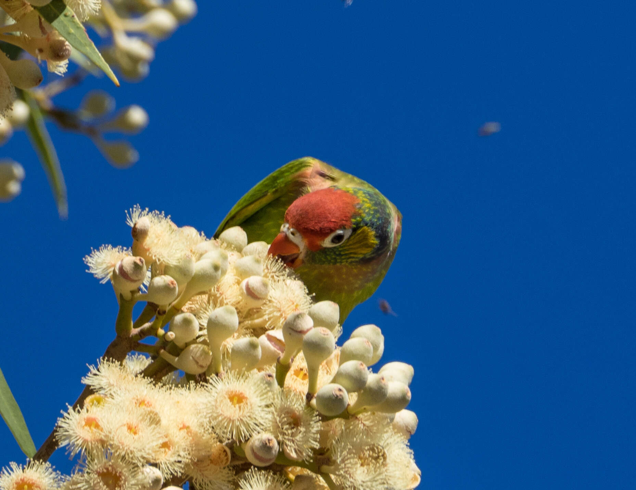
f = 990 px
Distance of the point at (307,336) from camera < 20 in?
Yes.

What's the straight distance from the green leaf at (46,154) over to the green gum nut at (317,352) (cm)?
16.4 cm.

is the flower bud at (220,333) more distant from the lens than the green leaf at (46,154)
No.

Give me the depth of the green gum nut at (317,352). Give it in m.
0.305 m.

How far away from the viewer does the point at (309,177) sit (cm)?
52.4 cm.

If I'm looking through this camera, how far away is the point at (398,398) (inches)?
12.2 in.

